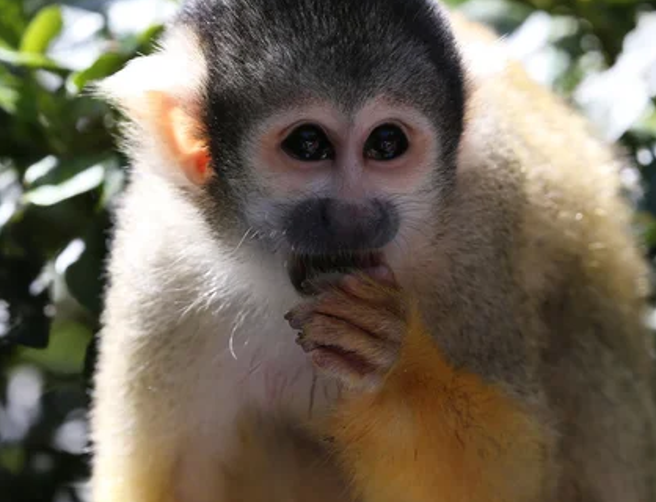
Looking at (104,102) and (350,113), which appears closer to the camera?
(350,113)

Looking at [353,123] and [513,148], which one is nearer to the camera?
[353,123]

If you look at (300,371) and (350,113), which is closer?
(350,113)

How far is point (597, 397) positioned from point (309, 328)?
868mm

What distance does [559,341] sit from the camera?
274cm

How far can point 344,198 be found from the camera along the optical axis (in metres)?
2.22

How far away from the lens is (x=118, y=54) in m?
2.70

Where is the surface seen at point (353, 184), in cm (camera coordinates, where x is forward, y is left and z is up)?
(223, -4, 12)

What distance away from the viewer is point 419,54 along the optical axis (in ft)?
7.63

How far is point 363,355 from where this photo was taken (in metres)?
2.20

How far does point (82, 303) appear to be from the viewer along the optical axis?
2.73 metres

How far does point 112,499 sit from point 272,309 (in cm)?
54

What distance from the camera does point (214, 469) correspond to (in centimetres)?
266

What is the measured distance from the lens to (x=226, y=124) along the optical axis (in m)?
2.35

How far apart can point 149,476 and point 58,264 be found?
47 centimetres

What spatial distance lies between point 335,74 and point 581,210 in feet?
2.74

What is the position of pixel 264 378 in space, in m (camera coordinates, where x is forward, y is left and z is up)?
(2.62, 0.13, -0.26)

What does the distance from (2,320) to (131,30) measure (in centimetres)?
68

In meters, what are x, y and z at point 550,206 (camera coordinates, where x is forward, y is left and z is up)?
(2.73, -0.47, 0.10)

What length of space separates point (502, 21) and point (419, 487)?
120 centimetres

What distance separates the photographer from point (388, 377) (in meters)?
2.30
